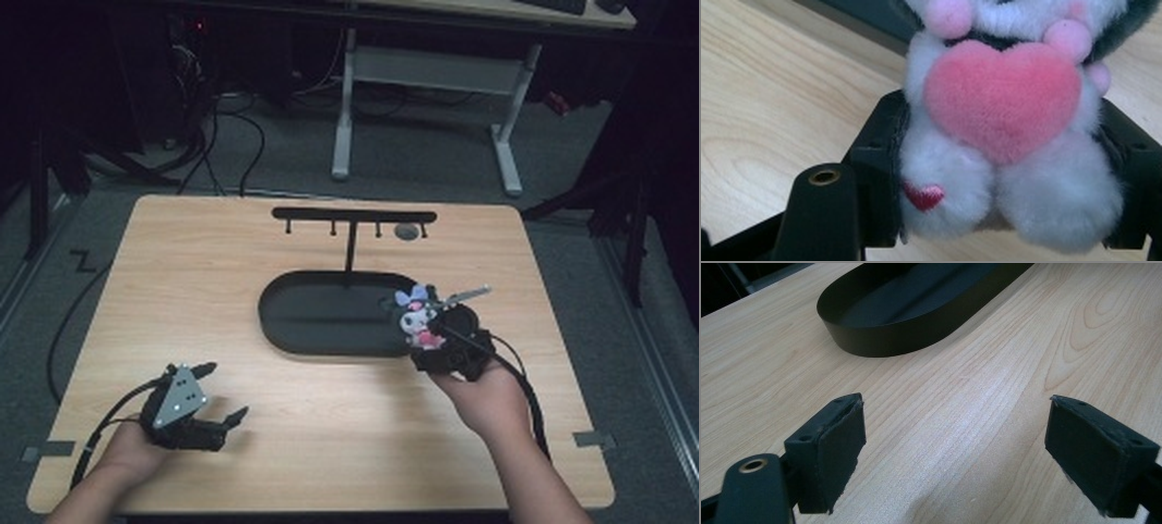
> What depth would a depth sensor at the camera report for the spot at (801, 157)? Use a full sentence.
The camera sees the spot at (801, 157) at a depth of 0.196 metres.
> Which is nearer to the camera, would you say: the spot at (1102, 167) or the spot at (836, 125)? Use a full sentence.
In this photo, of the spot at (1102, 167) and the spot at (836, 125), the one closer to the camera is the spot at (1102, 167).
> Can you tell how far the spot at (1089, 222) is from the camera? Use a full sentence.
In camera coordinates, the spot at (1089, 222) has a depth of 0.066 metres.
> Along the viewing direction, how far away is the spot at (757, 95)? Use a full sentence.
The estimated depth of the spot at (757, 95) from the camera is 0.204 metres.
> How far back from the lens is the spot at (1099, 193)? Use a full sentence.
The camera depth at the spot at (1099, 193) is 0.068 metres.
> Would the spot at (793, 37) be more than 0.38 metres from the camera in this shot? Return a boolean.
False
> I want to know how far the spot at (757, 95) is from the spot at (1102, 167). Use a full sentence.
Measured in 3D, the distance from the spot at (757, 95) to the spot at (1102, 167) is 0.189 metres.
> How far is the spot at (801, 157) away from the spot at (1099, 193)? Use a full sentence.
The real-world distance between the spot at (801, 157) and the spot at (1099, 193) is approximately 0.164 metres.
